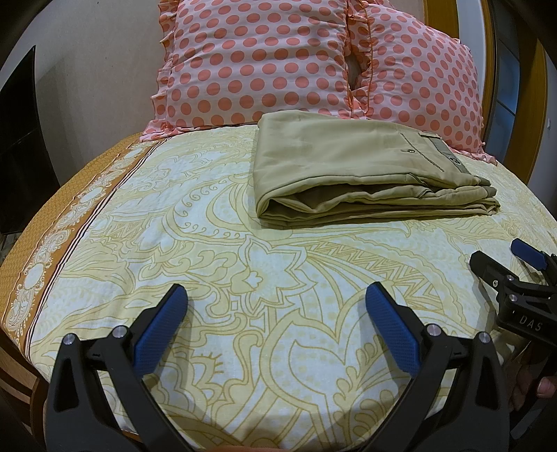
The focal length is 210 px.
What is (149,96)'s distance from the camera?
445mm

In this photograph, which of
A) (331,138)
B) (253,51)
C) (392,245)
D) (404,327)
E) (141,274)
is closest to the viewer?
(404,327)

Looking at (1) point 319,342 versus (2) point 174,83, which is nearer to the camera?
(1) point 319,342

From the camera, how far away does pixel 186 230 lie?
0.513ft

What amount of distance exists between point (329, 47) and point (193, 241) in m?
0.471

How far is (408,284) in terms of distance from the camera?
0.116 m

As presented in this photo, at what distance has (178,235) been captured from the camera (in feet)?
0.499

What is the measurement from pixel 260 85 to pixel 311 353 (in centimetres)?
43.7

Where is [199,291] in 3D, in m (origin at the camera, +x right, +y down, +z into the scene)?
(-0.046, 0.038, 0.117)

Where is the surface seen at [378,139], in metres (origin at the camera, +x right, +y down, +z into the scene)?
(0.146, -0.127, 0.267)

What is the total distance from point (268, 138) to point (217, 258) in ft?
0.518

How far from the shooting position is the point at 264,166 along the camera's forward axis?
192 millimetres

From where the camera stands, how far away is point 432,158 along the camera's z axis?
0.781 ft

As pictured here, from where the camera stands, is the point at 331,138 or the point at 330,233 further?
the point at 331,138

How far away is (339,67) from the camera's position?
1.191 feet

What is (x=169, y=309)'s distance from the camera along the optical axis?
0.086 m

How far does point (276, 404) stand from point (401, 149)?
0.326m
